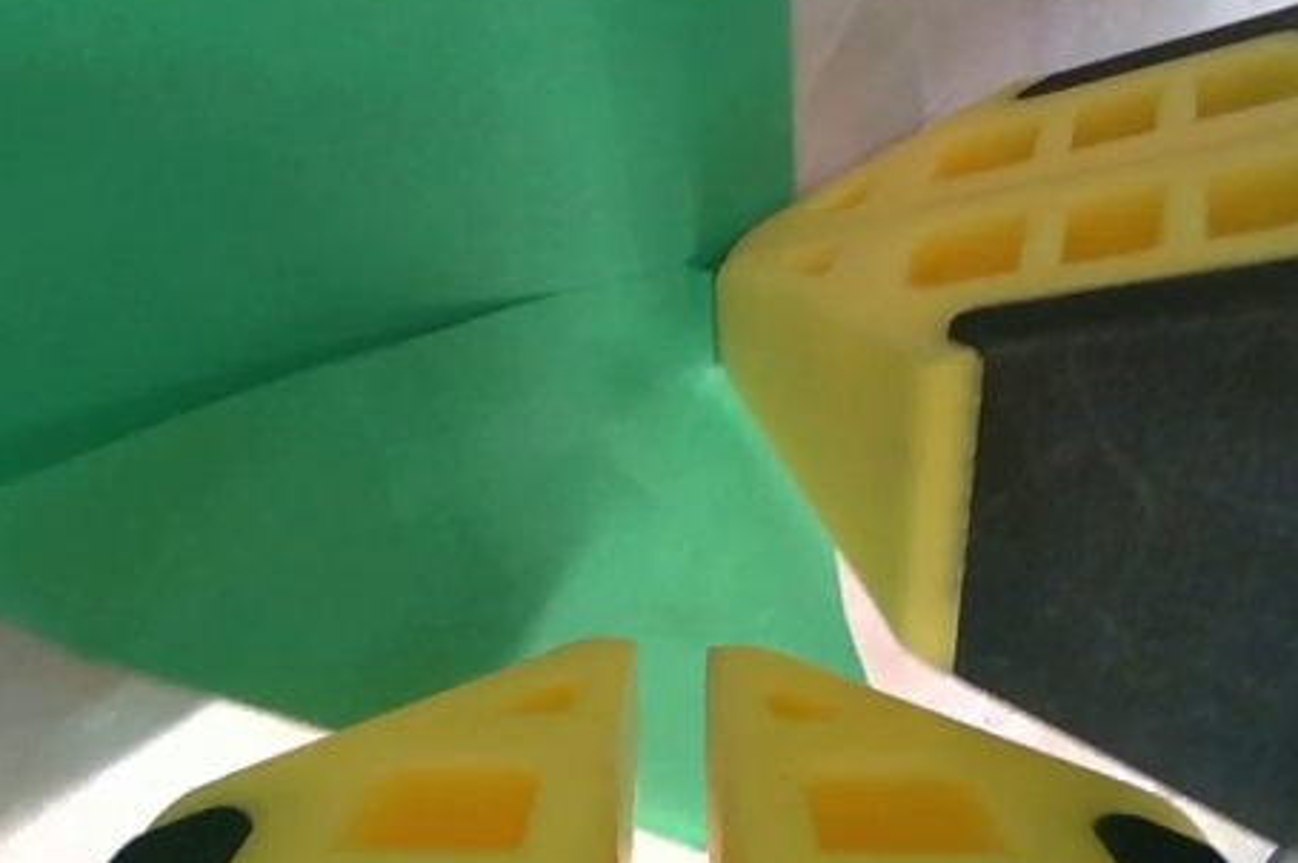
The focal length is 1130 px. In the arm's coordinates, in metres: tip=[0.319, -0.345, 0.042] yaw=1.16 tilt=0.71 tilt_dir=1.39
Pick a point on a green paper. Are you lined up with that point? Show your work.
Green paper: pixel (330, 547)
Going straight down, the gripper lands at: (517, 575)
Offset right in the picture ≈ -0.018 m
Offset up in the picture ≈ 0.009 m
Picture right, in the arm's axes = (cos(yaw), sin(yaw)) = (cos(1.16), sin(1.16)) = (0.399, 0.917)
Picture up, in the arm's axes = (-sin(yaw), cos(yaw)) = (-0.917, 0.399)
Move = offset right × picture right + offset up × picture up = -0.018 × (0.399, 0.917) + 0.009 × (-0.917, 0.399) = (-0.015, -0.013) m
Target = tip + move = (0.319, -0.345) + (-0.015, -0.013) = (0.304, -0.358) m
Length of the move = √((-0.015)² + (-0.013)²) = 0.01985 m
Lined up (within 0.02 m)? 0.01985 < 0.02, so yes
